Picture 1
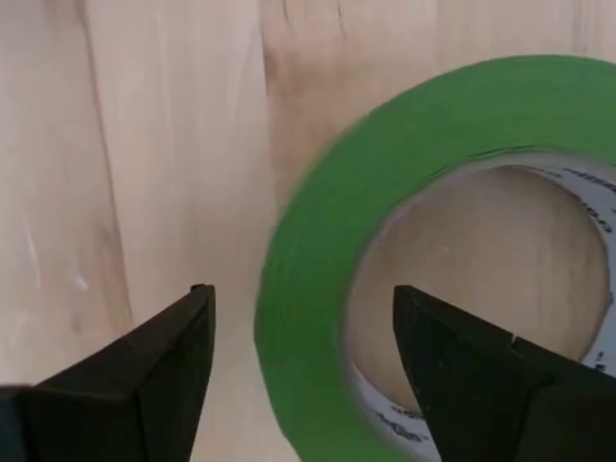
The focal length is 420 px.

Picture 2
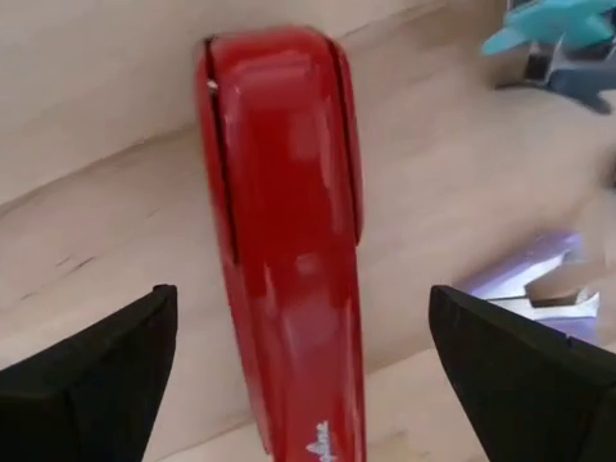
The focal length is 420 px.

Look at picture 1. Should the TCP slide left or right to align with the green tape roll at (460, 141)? right
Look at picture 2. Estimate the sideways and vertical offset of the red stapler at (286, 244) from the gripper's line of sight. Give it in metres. 0.006 to the left and 0.018 up
